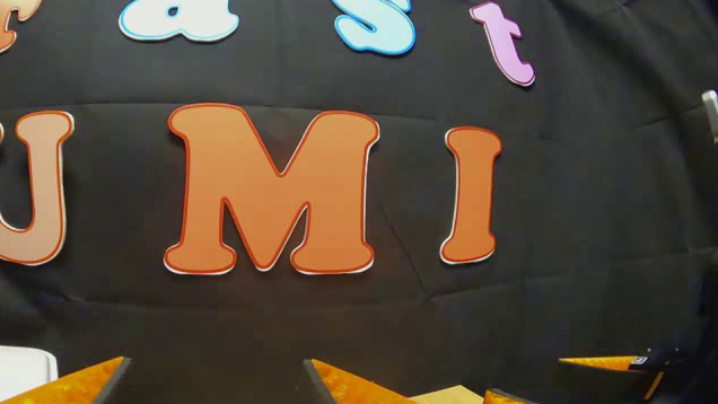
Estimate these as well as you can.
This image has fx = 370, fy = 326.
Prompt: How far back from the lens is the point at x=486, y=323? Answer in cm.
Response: 81.0 cm or so.

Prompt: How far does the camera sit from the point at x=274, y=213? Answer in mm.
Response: 608 mm or so.

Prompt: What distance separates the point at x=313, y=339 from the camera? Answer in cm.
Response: Somewhere near 66.2 cm.

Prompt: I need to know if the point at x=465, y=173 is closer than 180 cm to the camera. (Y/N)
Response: Y.

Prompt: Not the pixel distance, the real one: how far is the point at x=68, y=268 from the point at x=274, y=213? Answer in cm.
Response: Roughly 39.9 cm.

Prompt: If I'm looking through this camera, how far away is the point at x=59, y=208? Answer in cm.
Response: Close to 46.9 cm.

